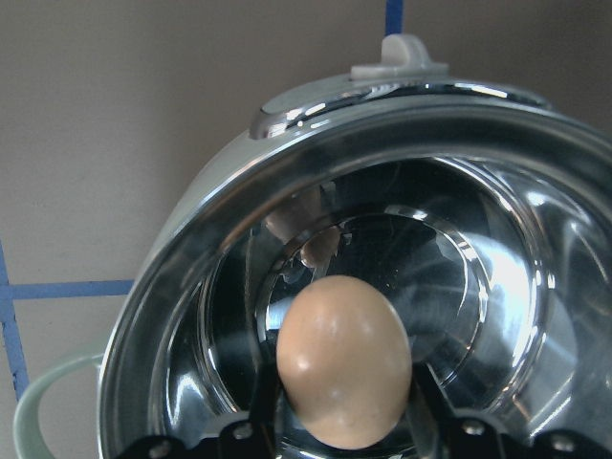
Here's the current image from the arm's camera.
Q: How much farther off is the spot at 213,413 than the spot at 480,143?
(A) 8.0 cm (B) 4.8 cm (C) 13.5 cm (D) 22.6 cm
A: (A)
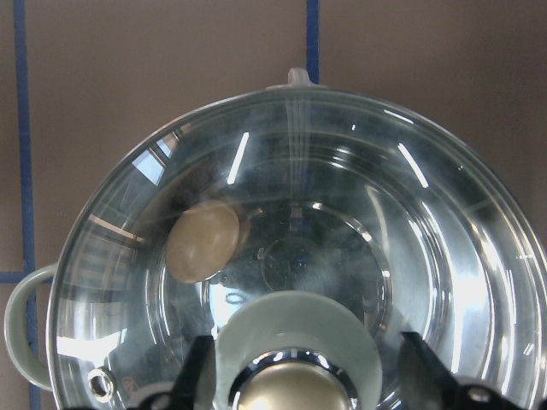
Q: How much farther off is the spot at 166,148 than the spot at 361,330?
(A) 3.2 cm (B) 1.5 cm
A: (A)
